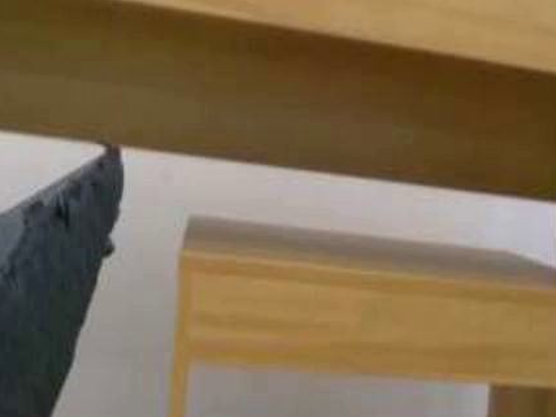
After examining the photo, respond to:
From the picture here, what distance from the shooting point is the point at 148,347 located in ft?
4.444

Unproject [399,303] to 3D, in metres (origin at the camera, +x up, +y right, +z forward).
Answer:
(-0.076, 0.133, 0.670)

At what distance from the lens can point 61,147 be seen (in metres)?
1.325

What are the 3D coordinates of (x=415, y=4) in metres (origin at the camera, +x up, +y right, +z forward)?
(0.163, 0.147, 0.651)

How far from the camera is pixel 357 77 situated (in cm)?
97.9

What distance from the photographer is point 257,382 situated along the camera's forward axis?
1347 millimetres

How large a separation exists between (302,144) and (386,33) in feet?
1.173

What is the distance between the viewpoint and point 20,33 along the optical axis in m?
0.949

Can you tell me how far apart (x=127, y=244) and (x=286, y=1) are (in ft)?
2.604

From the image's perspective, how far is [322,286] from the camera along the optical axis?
66.4 centimetres

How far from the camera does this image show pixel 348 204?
1361mm

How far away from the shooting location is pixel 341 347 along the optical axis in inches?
26.37

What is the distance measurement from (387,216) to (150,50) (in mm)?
628

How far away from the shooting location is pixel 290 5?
64.5 cm

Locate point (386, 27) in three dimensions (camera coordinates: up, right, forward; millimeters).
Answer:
(143, 116, 650)

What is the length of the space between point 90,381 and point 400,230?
698mm
